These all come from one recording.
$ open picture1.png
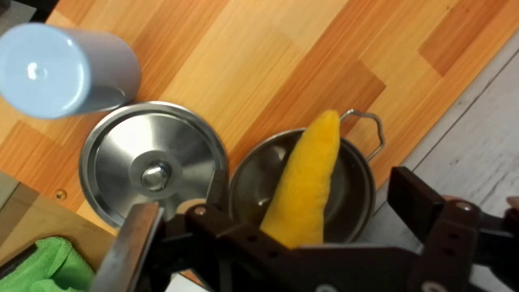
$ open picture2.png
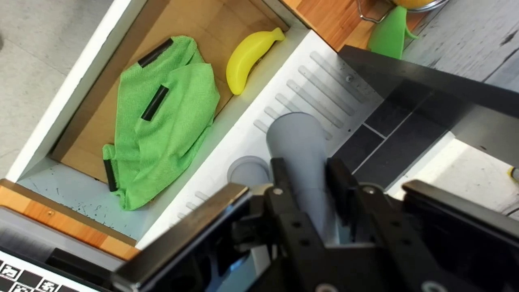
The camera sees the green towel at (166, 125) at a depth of 37 cm.
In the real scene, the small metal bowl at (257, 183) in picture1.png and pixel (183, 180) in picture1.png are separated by 5 cm, point to point.
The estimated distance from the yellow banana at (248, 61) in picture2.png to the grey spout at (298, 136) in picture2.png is 23 cm.
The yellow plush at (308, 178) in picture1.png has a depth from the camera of 18 cm.
